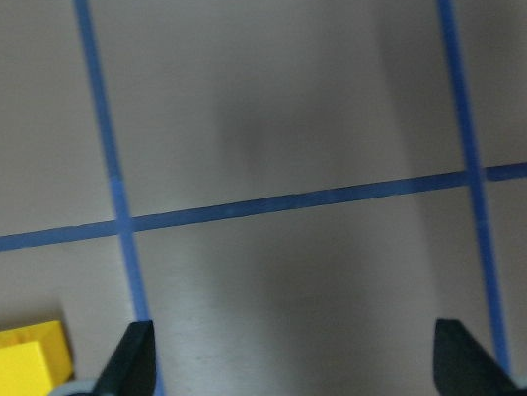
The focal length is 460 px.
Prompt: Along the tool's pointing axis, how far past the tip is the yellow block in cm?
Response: around 11.8 centimetres

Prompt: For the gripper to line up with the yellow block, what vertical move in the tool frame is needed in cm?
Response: down: 8.3 centimetres

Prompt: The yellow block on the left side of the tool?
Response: yep

